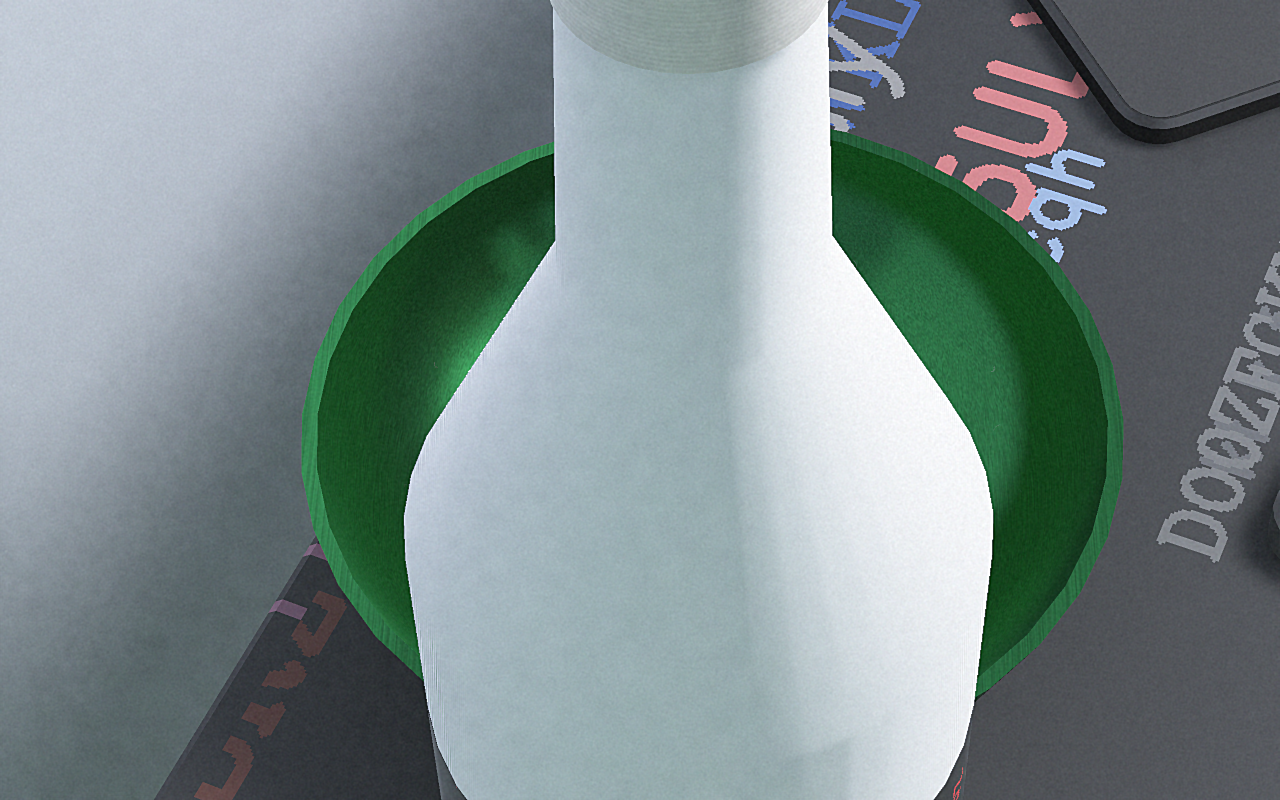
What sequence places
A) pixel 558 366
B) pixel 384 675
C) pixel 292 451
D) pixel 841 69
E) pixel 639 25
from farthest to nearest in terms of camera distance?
pixel 292 451 > pixel 841 69 > pixel 384 675 > pixel 558 366 > pixel 639 25

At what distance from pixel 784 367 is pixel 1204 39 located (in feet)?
1.203

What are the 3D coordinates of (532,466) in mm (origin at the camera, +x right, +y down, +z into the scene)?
(-13, 8, 355)

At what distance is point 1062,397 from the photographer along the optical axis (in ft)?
1.952

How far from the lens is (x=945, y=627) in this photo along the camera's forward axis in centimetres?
37.4

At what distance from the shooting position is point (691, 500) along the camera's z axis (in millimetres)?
347

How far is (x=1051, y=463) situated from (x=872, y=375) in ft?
0.800

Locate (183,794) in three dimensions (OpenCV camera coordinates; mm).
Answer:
(-88, 76, 580)

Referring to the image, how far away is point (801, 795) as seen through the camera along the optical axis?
375mm

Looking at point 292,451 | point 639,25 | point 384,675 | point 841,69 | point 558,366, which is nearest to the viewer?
point 639,25

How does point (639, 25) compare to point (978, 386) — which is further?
point (978, 386)

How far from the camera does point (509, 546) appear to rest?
36.2 cm

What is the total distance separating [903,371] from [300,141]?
532mm

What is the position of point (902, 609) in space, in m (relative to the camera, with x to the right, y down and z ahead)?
(0.032, 0.025, 0.366)

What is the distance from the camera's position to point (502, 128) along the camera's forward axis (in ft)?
3.388

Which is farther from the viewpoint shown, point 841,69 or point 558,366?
point 841,69

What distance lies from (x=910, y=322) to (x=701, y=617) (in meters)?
0.277

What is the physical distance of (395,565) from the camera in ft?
1.919

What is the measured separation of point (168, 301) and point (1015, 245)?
0.301 metres

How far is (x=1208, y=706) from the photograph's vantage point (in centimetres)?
58.6

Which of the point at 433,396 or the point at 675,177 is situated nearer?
the point at 675,177

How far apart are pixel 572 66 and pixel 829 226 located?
4.2cm

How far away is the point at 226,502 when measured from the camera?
0.909 meters
